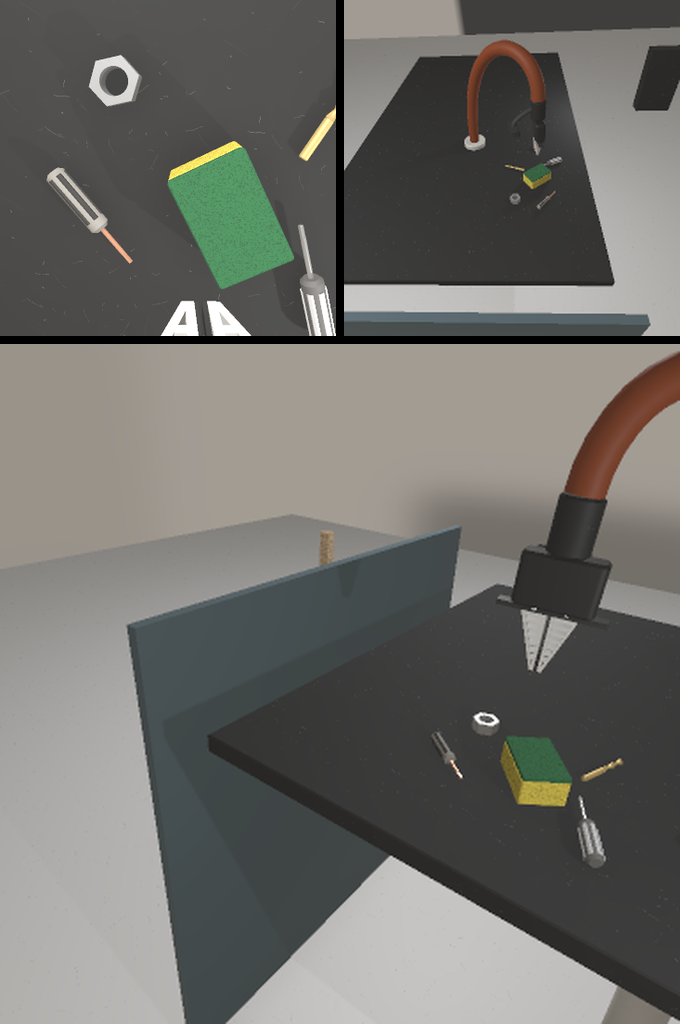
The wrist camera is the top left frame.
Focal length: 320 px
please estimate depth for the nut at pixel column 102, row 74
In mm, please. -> 229 millimeters
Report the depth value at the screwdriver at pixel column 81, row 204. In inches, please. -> 9.7 inches
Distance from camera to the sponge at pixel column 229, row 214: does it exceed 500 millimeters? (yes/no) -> No
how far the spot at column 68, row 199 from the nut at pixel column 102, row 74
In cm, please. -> 9.8 centimeters
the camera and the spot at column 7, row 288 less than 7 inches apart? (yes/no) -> No
